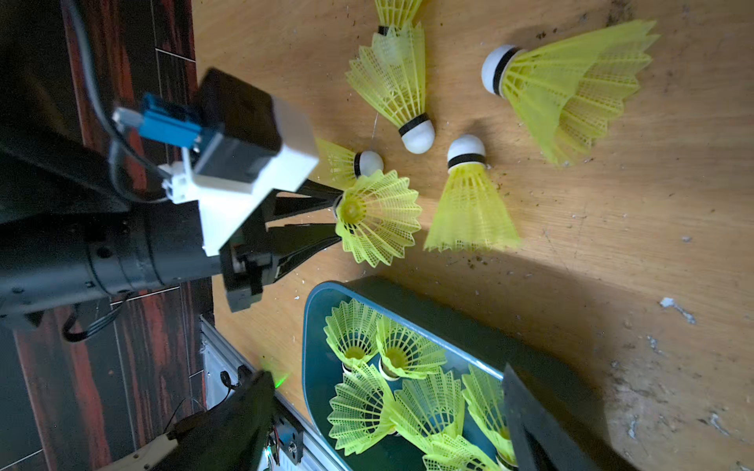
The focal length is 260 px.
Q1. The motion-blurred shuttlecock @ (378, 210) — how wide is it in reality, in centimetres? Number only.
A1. 6.2

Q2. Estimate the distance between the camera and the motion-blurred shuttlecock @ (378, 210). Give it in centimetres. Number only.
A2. 20.6

